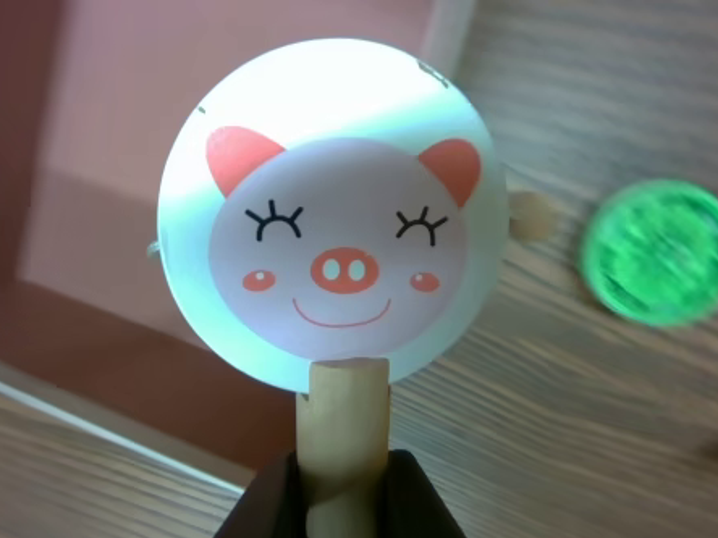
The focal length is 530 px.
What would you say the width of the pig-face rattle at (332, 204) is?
55 millimeters
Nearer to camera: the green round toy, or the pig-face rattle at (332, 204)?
the pig-face rattle
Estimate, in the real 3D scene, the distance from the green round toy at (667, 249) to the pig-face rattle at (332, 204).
161 millimeters
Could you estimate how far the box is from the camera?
232 millimeters
